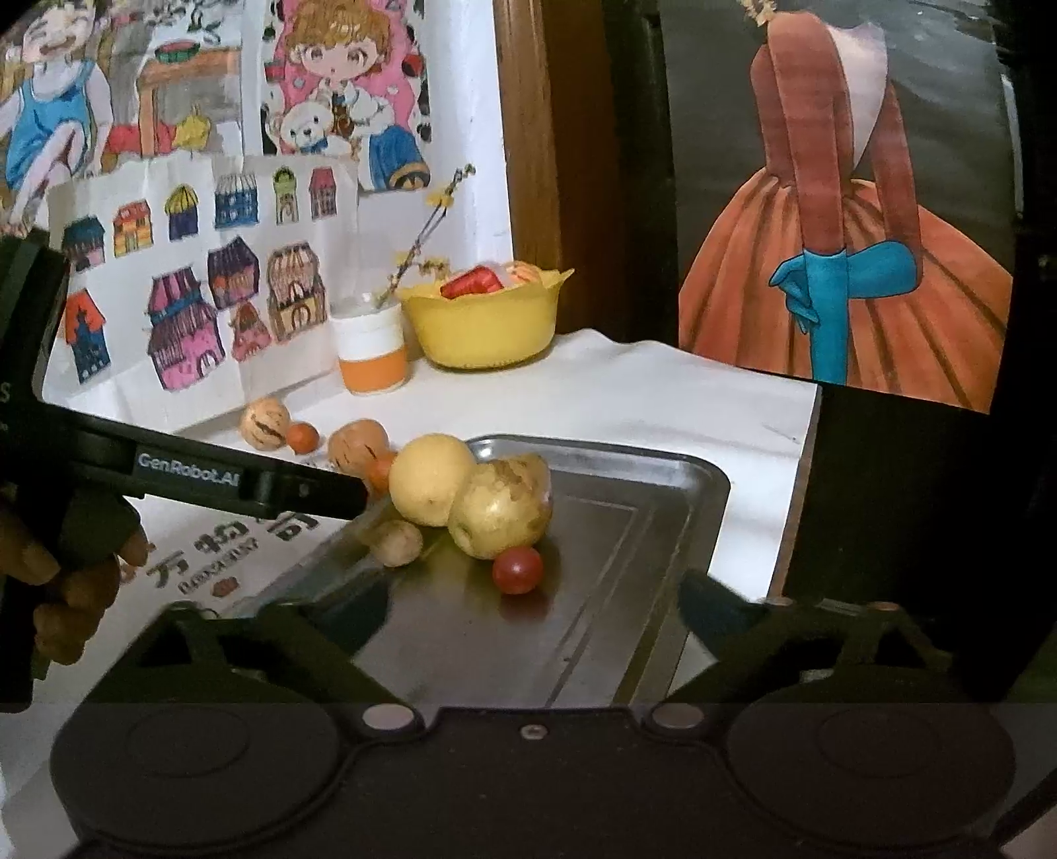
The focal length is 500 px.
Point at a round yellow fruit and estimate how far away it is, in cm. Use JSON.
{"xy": [431, 487], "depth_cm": 27.0}
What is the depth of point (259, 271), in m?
0.42
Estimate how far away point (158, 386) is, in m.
0.36
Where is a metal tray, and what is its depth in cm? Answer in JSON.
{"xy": [688, 503], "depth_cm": 29.0}
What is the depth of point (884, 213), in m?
0.54
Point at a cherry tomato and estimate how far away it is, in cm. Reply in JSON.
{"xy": [517, 570], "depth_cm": 22.8}
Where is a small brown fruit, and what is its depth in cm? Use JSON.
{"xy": [397, 542], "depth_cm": 25.5}
